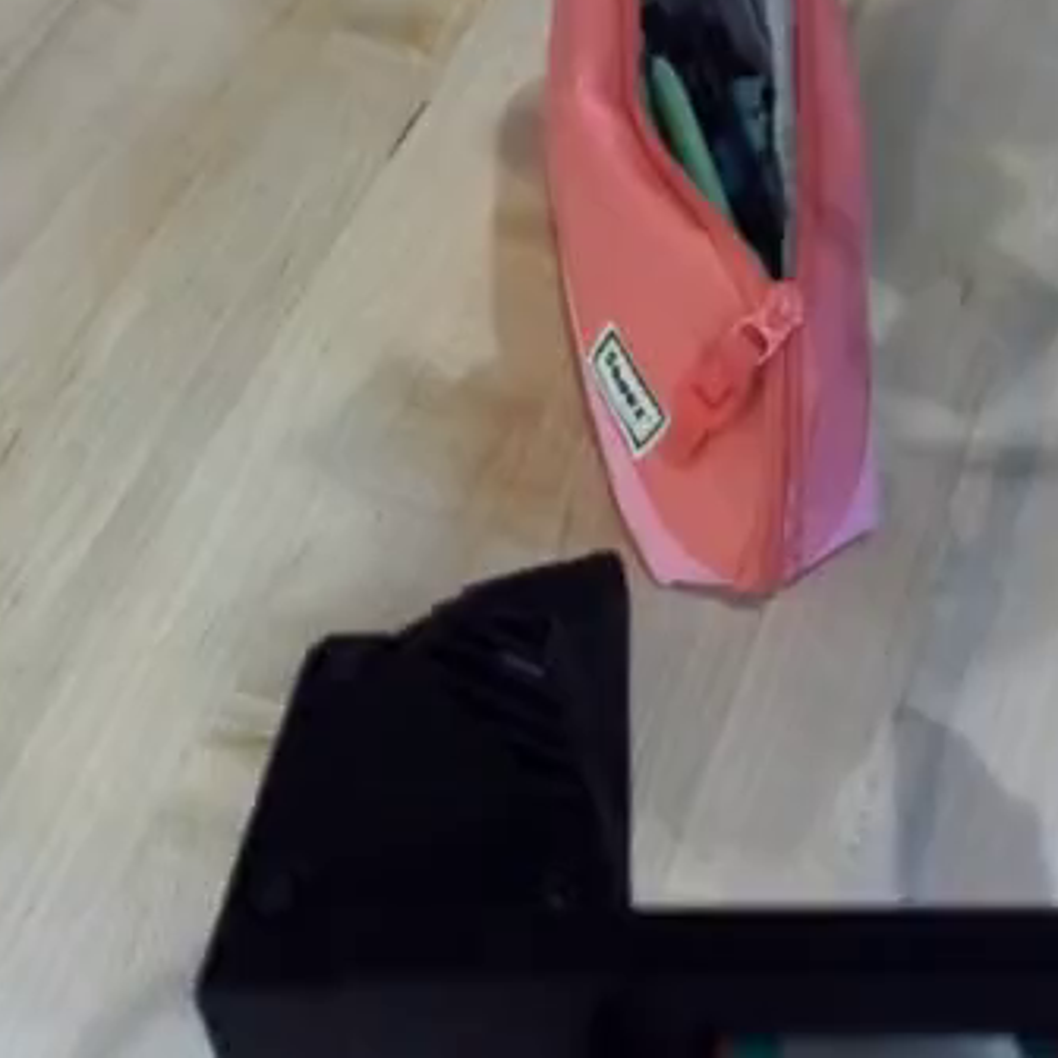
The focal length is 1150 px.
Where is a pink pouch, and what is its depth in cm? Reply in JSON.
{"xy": [719, 347], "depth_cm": 29.4}
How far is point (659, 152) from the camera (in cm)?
31.4
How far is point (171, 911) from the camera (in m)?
0.31
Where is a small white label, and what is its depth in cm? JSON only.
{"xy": [615, 376], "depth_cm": 34.1}
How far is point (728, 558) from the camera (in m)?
0.33
